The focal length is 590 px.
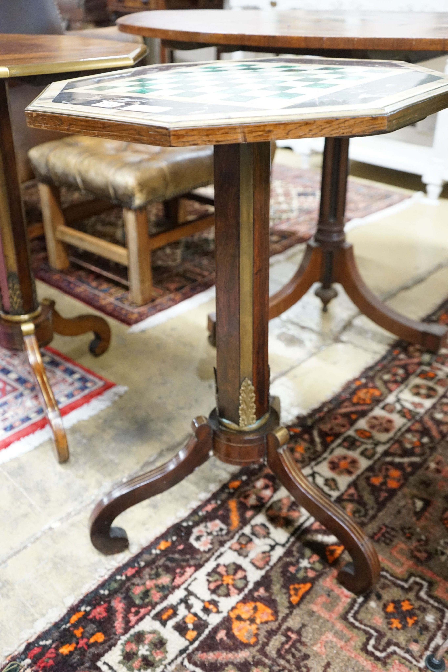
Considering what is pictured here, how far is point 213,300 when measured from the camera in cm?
211

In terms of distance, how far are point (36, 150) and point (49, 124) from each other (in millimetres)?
1456

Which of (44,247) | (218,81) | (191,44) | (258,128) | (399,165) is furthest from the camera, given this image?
(399,165)

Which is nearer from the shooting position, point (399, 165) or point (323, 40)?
point (323, 40)

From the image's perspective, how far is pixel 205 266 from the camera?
236 centimetres

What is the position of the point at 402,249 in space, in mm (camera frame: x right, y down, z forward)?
(753, -366, 2510)

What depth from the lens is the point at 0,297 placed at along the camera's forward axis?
1.52 metres

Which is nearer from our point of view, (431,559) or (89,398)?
(431,559)

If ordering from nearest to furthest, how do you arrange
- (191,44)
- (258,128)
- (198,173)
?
(258,128) → (191,44) → (198,173)

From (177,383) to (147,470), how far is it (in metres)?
0.40

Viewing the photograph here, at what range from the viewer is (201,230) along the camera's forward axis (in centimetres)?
239

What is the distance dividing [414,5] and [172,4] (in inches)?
54.3

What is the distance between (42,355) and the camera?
179 centimetres

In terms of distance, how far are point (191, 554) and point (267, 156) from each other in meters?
0.74

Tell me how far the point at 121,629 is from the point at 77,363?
2.94ft

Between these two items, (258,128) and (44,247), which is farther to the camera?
(44,247)

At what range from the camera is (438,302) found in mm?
2092

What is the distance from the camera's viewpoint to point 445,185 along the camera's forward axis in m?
3.34

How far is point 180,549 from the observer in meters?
1.15

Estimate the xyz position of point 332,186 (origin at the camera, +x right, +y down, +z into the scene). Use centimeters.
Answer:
(31, -43, 171)

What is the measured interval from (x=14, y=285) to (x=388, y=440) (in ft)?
3.24

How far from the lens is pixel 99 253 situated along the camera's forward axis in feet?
7.00

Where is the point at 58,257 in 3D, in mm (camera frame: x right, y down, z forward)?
(-636, -303, 2289)
